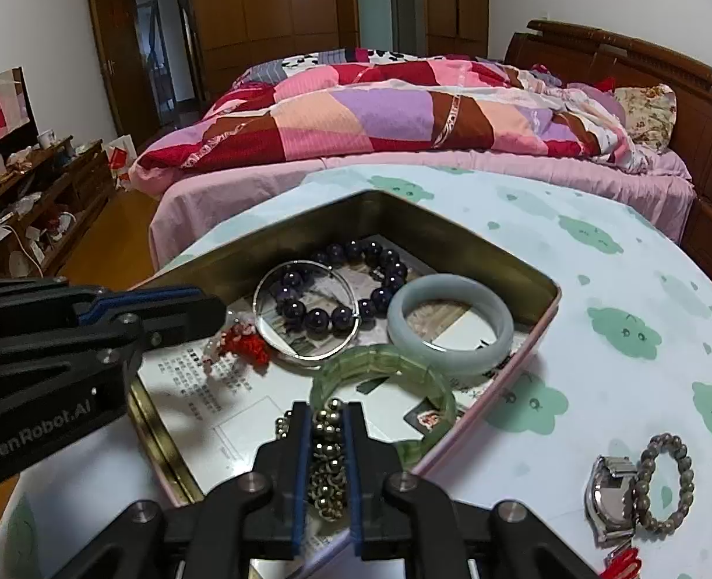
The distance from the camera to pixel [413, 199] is 0.318 metres.
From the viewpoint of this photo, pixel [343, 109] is 0.795 metres away.
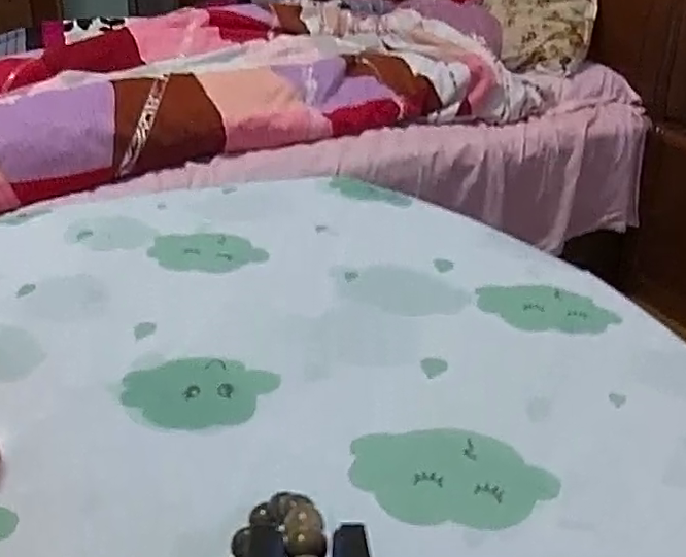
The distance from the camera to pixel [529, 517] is 0.186 metres.
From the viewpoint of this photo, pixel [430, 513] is 0.190 metres away.
